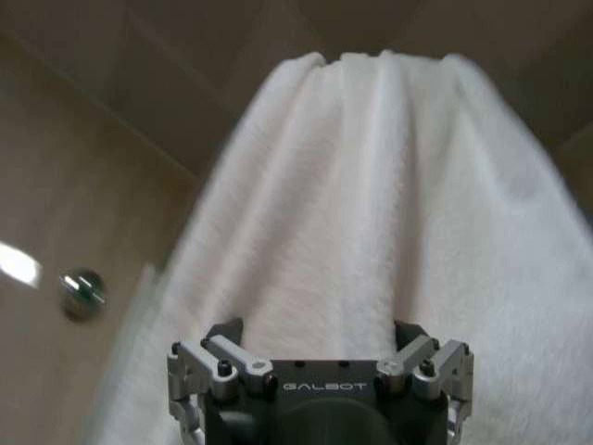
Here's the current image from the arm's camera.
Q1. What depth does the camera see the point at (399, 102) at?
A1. 408 mm

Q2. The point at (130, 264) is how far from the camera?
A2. 862 mm

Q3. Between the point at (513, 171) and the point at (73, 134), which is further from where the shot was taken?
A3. the point at (73, 134)

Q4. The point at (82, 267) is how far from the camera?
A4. 780 mm

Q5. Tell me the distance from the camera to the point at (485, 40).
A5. 810 mm

